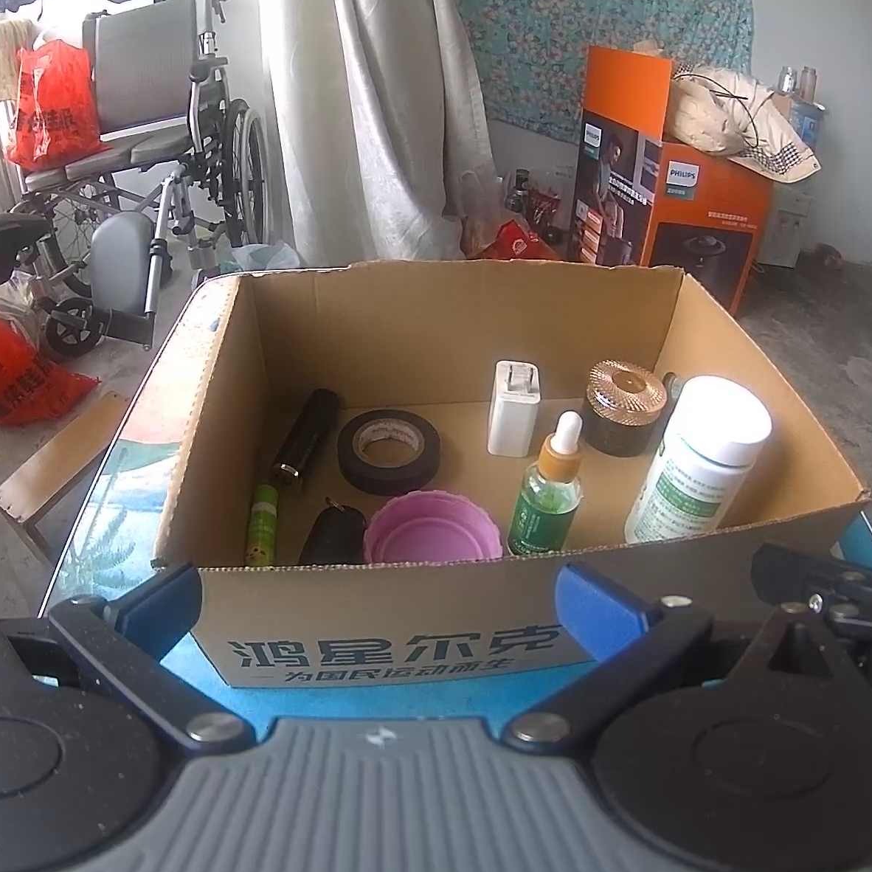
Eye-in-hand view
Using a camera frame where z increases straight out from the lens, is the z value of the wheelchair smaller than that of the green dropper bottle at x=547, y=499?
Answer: No
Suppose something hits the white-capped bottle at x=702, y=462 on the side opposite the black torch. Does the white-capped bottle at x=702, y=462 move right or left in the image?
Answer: Left
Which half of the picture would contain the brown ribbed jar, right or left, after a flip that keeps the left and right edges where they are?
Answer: Right
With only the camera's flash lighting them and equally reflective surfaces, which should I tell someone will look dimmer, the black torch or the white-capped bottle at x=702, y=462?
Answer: The black torch
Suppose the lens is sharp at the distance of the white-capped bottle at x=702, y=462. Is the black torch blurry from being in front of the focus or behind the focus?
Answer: Behind the focus
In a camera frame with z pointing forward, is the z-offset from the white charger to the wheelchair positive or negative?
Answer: Positive
